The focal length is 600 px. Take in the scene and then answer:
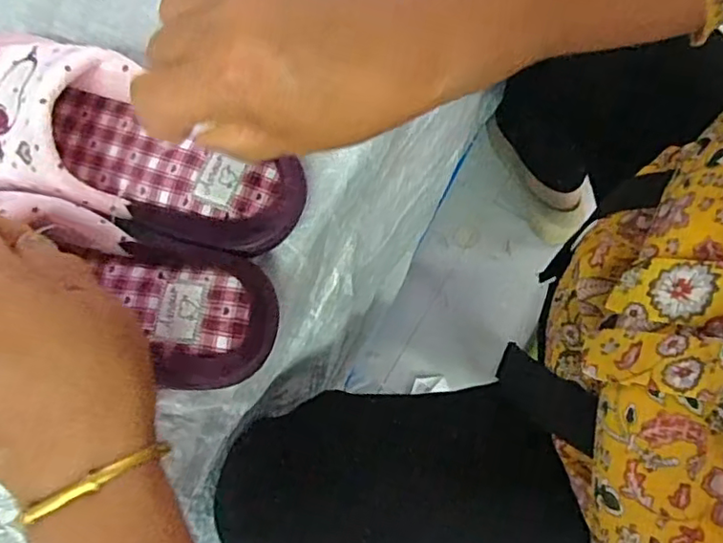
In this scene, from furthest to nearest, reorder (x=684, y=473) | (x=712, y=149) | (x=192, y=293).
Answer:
1. (x=192, y=293)
2. (x=712, y=149)
3. (x=684, y=473)

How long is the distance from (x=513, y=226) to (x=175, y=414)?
672 millimetres

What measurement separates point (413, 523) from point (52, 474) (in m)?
0.265

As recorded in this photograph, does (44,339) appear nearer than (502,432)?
Yes

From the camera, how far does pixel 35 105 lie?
305 mm

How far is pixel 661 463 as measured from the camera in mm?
228

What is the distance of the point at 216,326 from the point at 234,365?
0.90 inches

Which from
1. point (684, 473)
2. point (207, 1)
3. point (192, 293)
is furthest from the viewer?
point (192, 293)

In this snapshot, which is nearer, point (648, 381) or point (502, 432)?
point (648, 381)

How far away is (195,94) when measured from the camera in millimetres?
238

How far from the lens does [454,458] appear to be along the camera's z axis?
0.447 m

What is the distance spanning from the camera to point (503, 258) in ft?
2.958

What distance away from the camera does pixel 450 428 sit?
46.0cm

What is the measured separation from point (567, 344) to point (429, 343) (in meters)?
0.518

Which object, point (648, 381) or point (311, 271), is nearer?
point (648, 381)

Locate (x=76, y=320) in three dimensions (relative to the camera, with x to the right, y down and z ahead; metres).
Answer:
(-0.115, 0.020, 0.249)

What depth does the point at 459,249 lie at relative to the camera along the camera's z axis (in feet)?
2.947

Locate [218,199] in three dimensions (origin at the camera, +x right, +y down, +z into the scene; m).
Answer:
(-0.081, -0.041, 0.345)

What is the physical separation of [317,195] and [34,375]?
0.183 metres

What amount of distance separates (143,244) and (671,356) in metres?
0.271

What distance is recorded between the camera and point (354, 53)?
23.9cm

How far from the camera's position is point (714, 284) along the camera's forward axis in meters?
0.236

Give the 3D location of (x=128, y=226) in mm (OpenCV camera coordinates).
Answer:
(-130, -25, 342)
